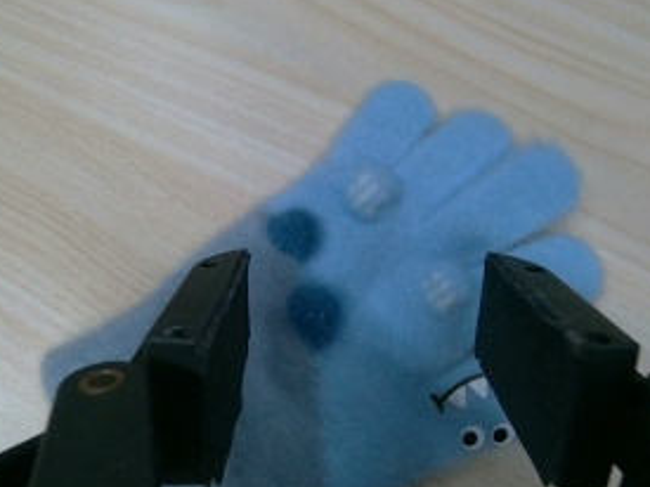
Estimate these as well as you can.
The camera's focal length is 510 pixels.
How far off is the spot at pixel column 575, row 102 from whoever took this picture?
roughly 14.3 centimetres

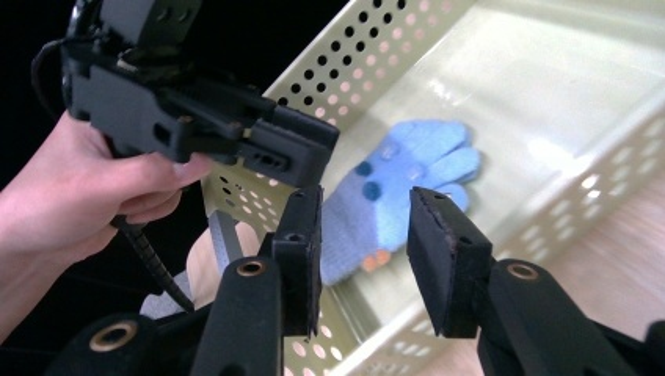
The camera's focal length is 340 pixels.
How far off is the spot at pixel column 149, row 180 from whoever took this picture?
roughly 17.6 centimetres

